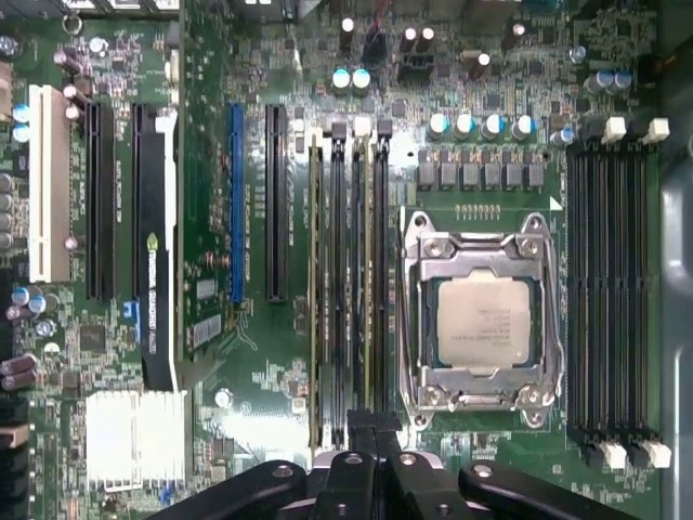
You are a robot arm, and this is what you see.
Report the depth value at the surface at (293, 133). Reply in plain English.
Roughly 202 millimeters from the viewpoint.

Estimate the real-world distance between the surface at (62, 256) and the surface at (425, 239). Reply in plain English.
The distance is about 165 millimeters.

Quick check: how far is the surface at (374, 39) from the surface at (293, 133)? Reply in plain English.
About 54 millimeters apart.

